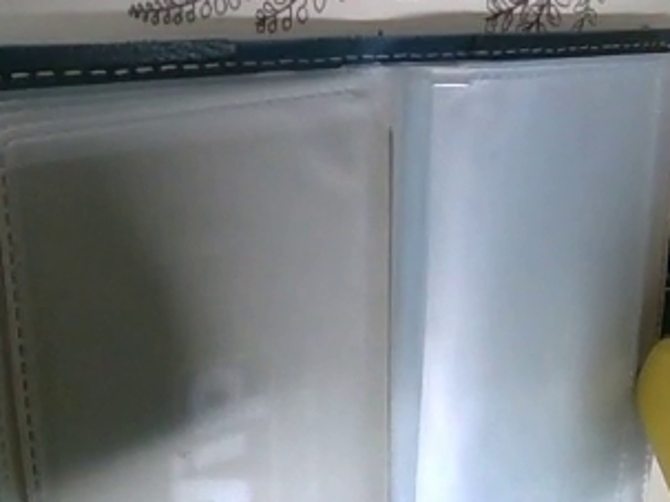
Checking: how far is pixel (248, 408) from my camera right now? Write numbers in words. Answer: One hundred fourteen millimetres
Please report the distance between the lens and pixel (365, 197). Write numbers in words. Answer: One hundred twenty millimetres
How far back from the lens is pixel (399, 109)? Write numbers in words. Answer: One hundred twenty-two millimetres
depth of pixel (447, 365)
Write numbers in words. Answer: One hundred thirty-seven millimetres
